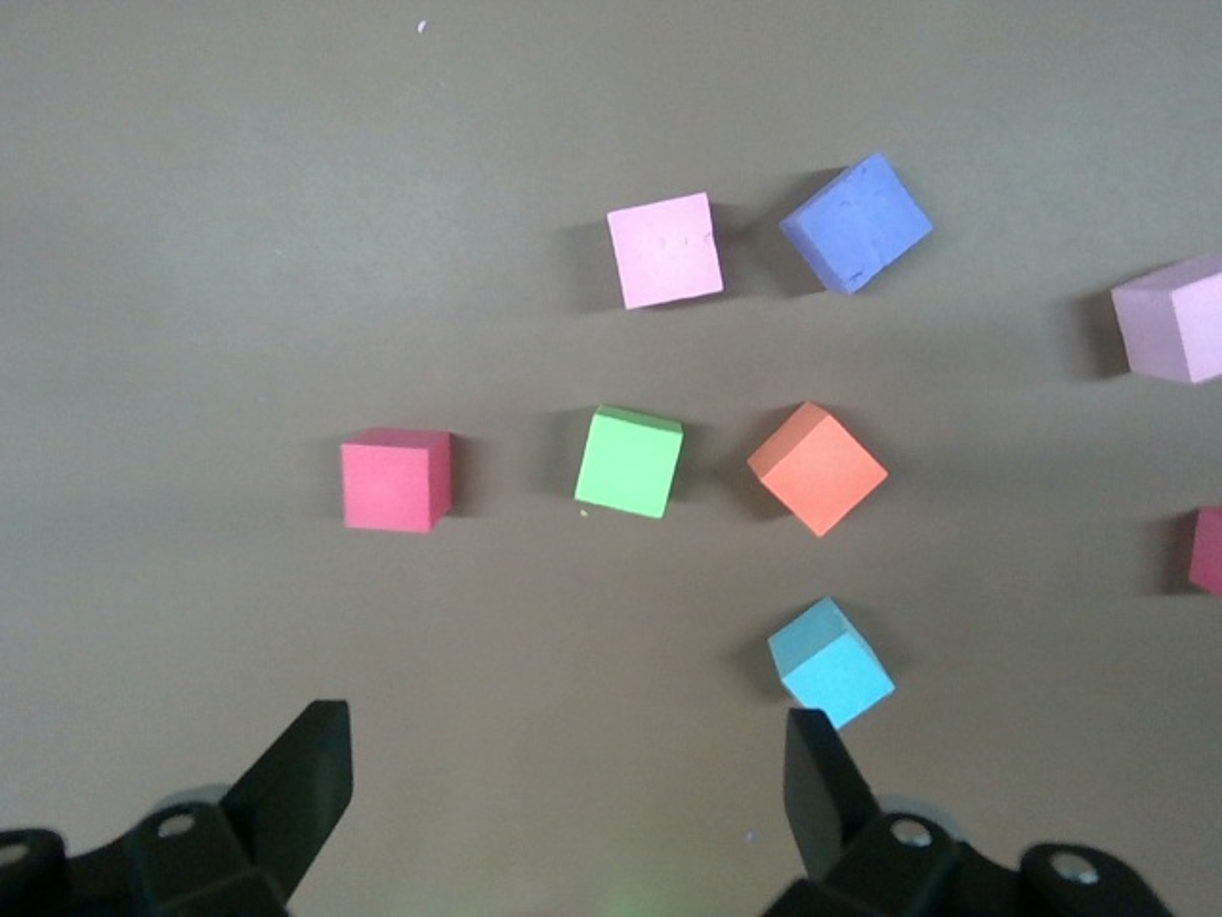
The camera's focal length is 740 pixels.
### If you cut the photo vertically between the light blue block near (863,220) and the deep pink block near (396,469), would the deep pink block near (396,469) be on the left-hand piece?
Yes.

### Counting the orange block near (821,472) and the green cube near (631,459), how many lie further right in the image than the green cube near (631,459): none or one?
One.

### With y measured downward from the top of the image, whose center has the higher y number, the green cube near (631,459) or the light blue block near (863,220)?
The green cube.

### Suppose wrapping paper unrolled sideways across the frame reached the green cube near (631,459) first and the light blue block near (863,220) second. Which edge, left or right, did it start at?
Left.

